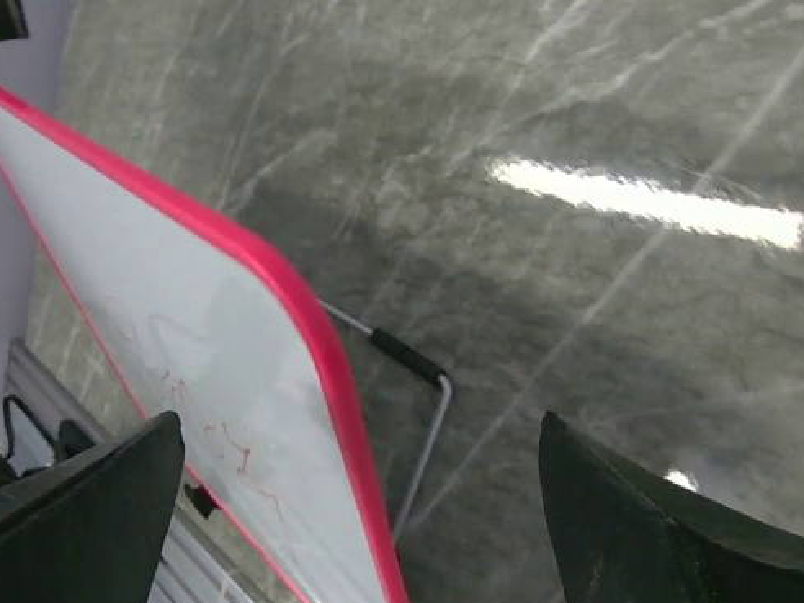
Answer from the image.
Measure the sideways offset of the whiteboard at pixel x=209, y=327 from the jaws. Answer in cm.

For the whiteboard at pixel x=209, y=327: 4.7 centimetres to the left.

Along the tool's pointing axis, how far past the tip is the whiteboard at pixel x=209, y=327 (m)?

Close to 0.049 metres.

